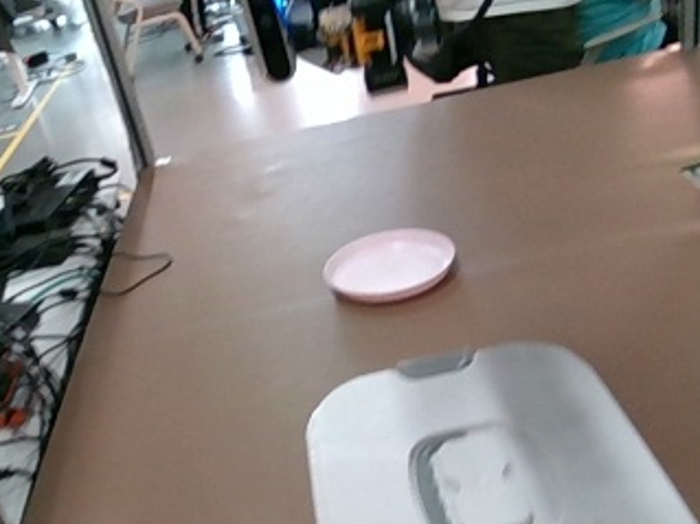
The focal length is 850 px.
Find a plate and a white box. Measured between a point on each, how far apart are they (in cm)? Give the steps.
Plate: pixel (382, 266), depth ≈ 121.7 cm
White box: pixel (499, 507), depth ≈ 57.5 cm
Gap in the image plane ≈ 21.9 cm
Depth gap = 121.7 - 57.5 = 64.2 cm
Total distance = √(gap in the image plane² + depth gap²) = √(21.9² + 64.2²) = 67.8 cm
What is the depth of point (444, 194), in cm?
140.8
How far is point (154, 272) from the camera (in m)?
1.41
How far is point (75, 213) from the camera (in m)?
1.64
